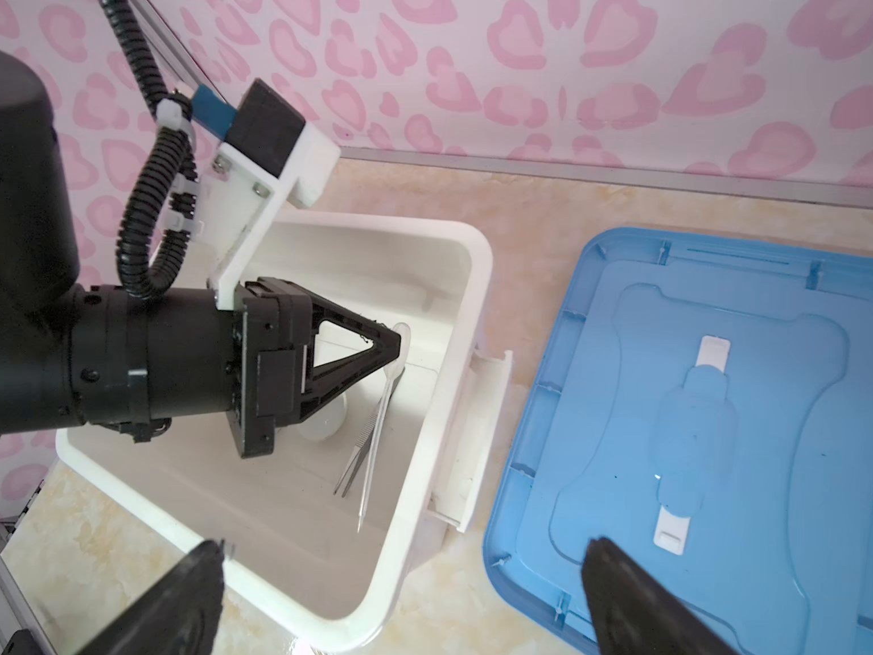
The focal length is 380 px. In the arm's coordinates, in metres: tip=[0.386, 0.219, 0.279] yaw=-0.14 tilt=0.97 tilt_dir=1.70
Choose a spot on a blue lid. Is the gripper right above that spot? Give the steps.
Blue lid: pixel (786, 451)
Going straight down, the gripper lands at: (515, 547)
Gap right in the image ≈ 0.199 m
Gap up in the image ≈ 0.057 m
Image right, in the arm's axes = (cos(yaw), sin(yaw)) = (cos(-0.14), sin(-0.14)) = (0.990, -0.140)
Image up, in the arm's axes = (-sin(yaw), cos(yaw)) = (0.140, 0.990)
Move = gap right × image right + gap up × image up = 0.199 × (0.990, -0.140) + 0.057 × (0.140, 0.990) = (0.205, 0.029) m
New position = tip + move = (0.386, 0.219) + (0.205, 0.029) = (0.591, 0.248) m
Distance to move = √(0.205² + 0.029²) = 0.207 m
Lined up (within 0.02 m)? 0.207 ≥ 0.02, so no
